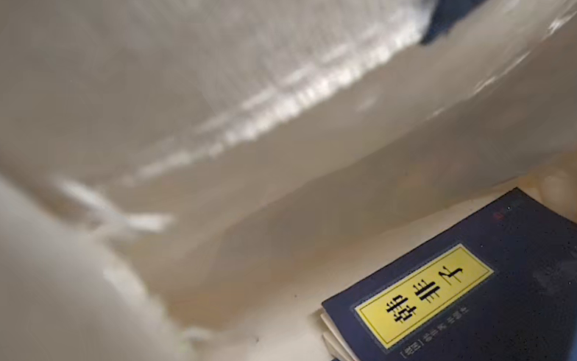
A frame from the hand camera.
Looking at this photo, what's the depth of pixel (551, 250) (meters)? 0.300 m
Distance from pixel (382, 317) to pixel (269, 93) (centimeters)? 22.9 cm
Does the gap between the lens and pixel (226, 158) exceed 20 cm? no
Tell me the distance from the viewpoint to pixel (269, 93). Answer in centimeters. 7.4 cm
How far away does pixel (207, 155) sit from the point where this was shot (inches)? 2.9 in
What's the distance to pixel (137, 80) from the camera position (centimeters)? 6.3 cm
